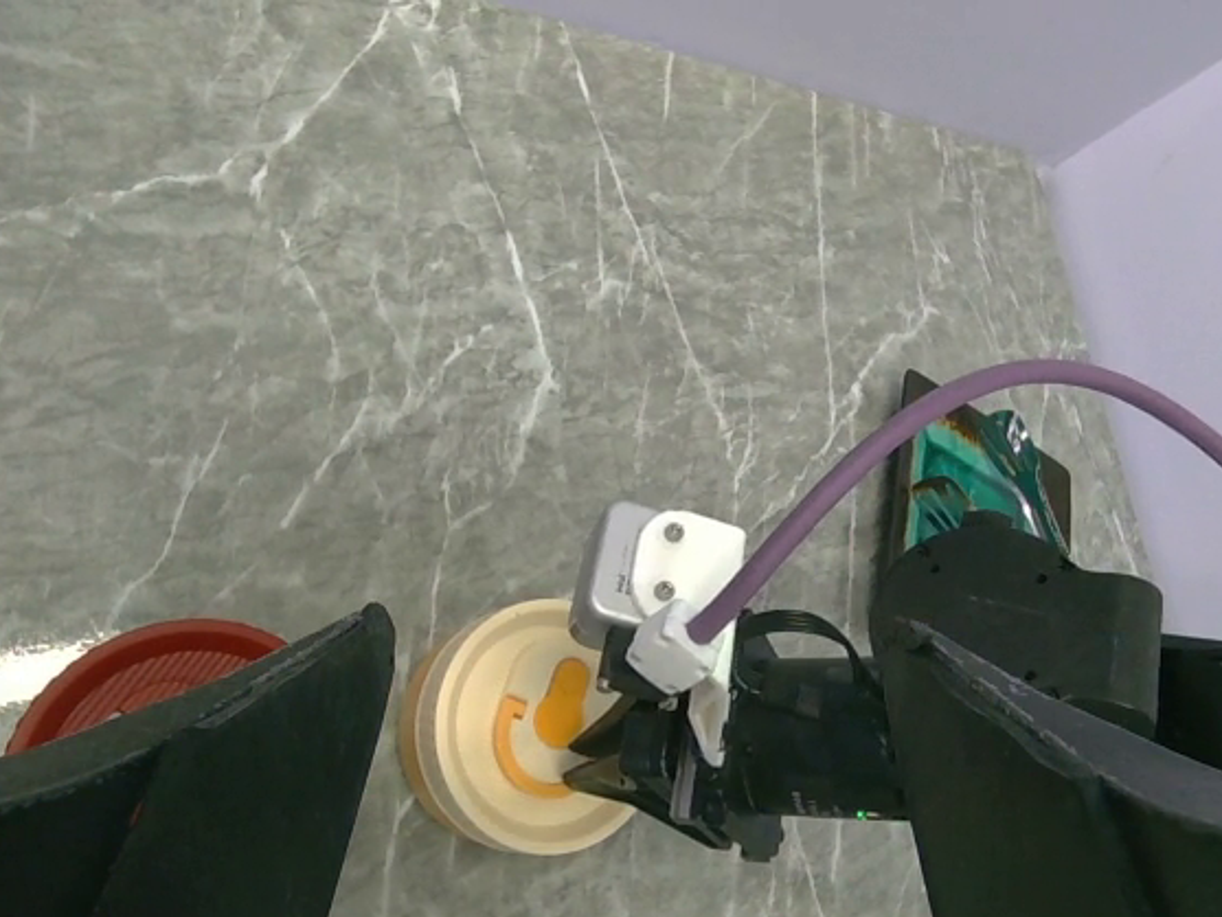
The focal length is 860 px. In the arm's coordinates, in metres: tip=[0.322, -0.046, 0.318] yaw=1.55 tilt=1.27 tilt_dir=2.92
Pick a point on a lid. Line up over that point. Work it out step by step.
Lid: at (501, 700)
Going straight down, the gripper lands at: (301, 746)
Error right in the picture ≈ 0.071 m
Error up in the picture ≈ 0.020 m
Picture right, in the arm's axes = (cos(yaw), sin(yaw)) = (cos(1.55), sin(1.55)) = (0.021, 1.000)
Picture up, in the arm's axes = (-sin(yaw), cos(yaw)) = (-1.000, 0.021)
Move = error right * picture right + error up * picture up = 0.071 * (0.021, 1.000) + 0.020 * (-1.000, 0.021) = (-0.019, 0.071) m
New position = tip + move = (0.322, -0.046) + (-0.019, 0.071) = (0.303, 0.025) m
Length of the move = sqrt((-0.019)^2 + 0.071^2) = 0.073 m
Already lined up (within 0.02 m)? 0.073 >= 0.02, so no
